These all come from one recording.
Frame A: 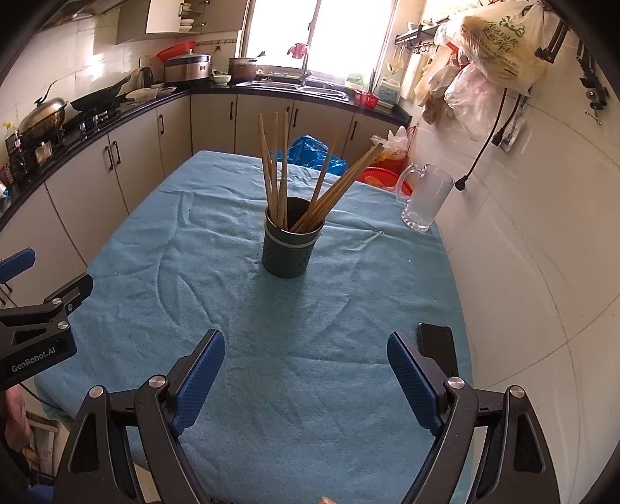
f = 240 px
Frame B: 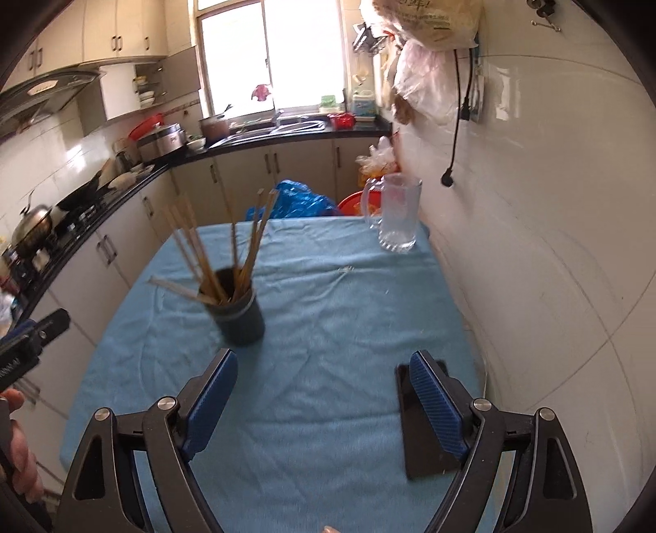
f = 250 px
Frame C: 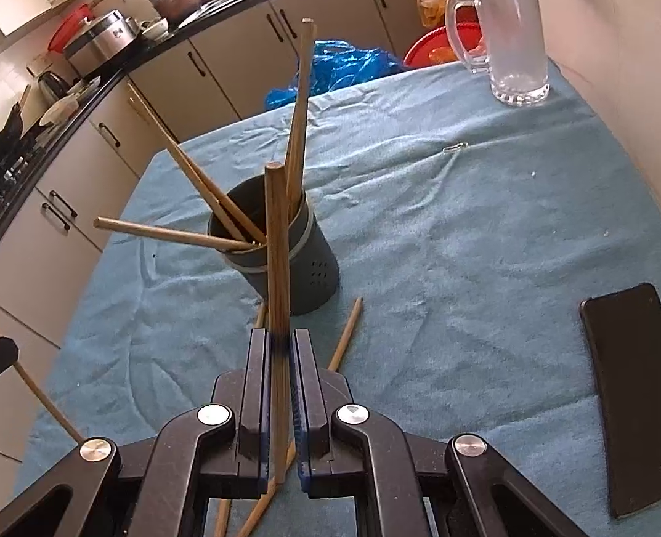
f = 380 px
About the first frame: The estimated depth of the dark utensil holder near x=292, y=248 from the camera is 315 mm.
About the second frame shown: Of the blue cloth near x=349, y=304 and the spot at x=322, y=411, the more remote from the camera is the blue cloth near x=349, y=304.
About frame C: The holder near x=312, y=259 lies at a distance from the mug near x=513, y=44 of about 335 mm.
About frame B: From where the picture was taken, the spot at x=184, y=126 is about 1550 mm away.
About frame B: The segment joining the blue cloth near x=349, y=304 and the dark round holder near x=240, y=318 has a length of 183 mm.
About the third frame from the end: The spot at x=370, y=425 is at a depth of 246 mm.
